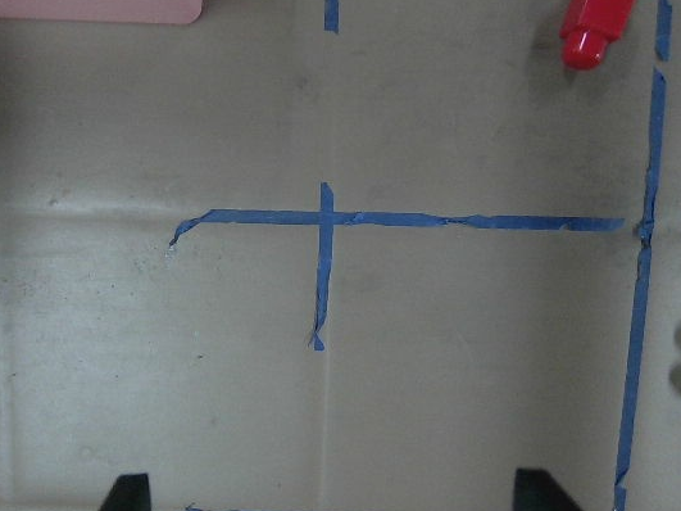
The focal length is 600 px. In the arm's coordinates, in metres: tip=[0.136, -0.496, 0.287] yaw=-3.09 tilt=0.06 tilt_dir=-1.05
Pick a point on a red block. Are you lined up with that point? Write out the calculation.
Red block: pixel (603, 0)
Where the gripper would land: (312, 321)
Error right in the picture: about 0.198 m
Error up in the picture: about 0.216 m
Picture right, in the arm's axes = (cos(yaw), sin(yaw)) = (cos(-3.09), sin(-3.09)) = (-0.999, -0.052)
Picture up, in the arm's axes = (-sin(yaw), cos(yaw)) = (0.052, -0.999)
Move = error right * picture right + error up * picture up = 0.198 * (-0.999, -0.052) + 0.216 * (0.052, -0.999) = (-0.187, -0.226) m
Target = tip + move = (0.136, -0.496) + (-0.187, -0.226) = (-0.051, -0.722) m
Length of the move = sqrt((-0.187)^2 + (-0.226)^2) = 0.293 m
Lined up (within 0.02 m)? 0.293 >= 0.02, so no
